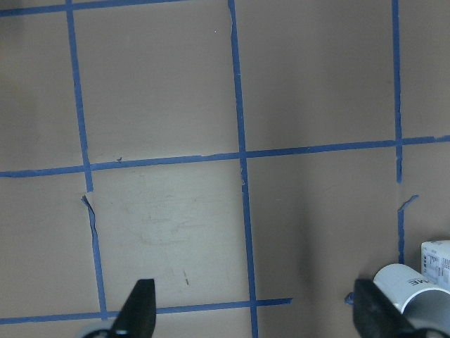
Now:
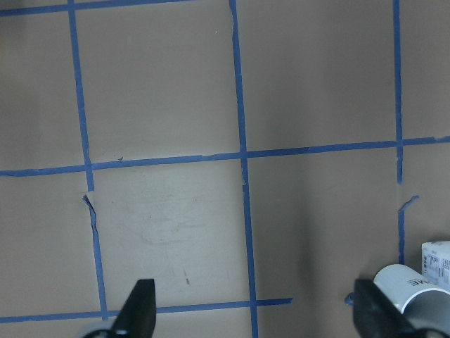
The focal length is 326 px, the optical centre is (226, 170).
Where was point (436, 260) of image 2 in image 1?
[436, 259]
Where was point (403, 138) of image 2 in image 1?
[403, 137]
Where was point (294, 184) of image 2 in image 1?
[293, 184]
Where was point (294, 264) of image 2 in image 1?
[294, 264]
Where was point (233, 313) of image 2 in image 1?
[233, 313]
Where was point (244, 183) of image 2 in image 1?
[243, 183]
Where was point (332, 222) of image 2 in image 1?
[331, 221]
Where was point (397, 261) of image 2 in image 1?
[397, 261]
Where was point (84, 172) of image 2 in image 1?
[83, 173]
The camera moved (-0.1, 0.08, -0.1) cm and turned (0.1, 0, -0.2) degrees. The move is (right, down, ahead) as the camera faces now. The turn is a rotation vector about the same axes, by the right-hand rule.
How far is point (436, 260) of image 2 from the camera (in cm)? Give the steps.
In image 1: (436, 259)
Lens distortion: small
Without the rotation = (436, 259) rotated by (-0.1, 0, 0.2) degrees = (436, 260)
Shift in x = 436 − 436 = 0 px, too small to triangulate
Depth ≈ 49.4 cm
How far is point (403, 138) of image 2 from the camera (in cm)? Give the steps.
In image 1: (403, 137)
Lens distortion: small
Without the rotation = (403, 137) rotated by (-0.1, 0, 0.2) degrees = (403, 138)
Shift in x = 403 − 403 = 0 px, too small to triangulate
Depth ≈ 50.4 cm
